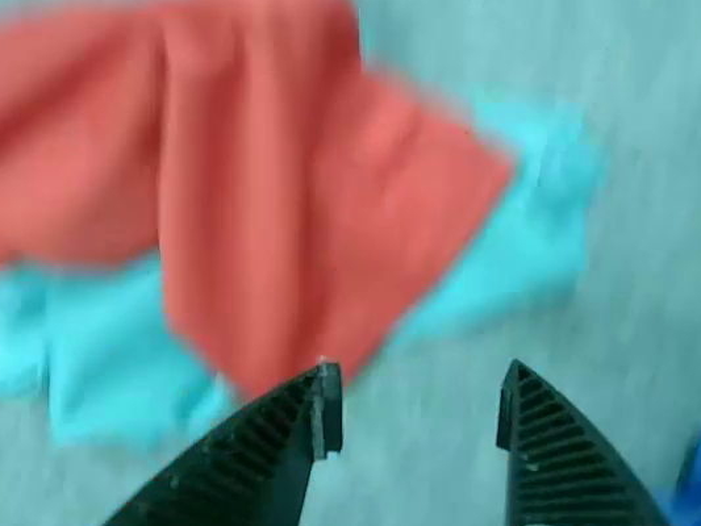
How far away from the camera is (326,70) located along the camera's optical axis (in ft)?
0.720

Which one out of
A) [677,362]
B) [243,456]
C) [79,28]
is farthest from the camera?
[677,362]

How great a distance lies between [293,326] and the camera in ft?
0.748

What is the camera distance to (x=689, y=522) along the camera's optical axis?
248 mm

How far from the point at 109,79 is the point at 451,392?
0.184m

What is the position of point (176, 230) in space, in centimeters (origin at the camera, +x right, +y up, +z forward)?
(-6.2, 1.2, 21.6)

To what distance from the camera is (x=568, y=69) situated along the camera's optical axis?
0.246 metres

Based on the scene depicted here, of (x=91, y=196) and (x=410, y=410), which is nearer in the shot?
(x=91, y=196)

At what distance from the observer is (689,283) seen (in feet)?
0.841

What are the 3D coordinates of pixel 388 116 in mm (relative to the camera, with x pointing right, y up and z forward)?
(14, 56, 227)

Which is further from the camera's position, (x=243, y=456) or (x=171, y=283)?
(x=171, y=283)

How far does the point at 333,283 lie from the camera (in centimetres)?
23.1

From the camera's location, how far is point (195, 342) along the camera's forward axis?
0.733 ft

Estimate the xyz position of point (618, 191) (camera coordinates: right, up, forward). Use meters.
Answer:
(0.114, 0.030, 0.252)

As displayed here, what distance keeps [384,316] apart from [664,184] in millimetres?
132

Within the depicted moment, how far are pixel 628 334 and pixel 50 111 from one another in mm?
248

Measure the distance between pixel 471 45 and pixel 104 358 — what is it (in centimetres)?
19.0

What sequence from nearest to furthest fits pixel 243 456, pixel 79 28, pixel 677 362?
1. pixel 243 456
2. pixel 79 28
3. pixel 677 362

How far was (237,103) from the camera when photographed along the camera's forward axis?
0.214m

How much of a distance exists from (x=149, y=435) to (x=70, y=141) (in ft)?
0.377

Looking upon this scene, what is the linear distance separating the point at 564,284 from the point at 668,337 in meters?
0.053

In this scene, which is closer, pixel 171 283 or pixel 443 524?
pixel 171 283

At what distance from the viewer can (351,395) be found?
0.855ft
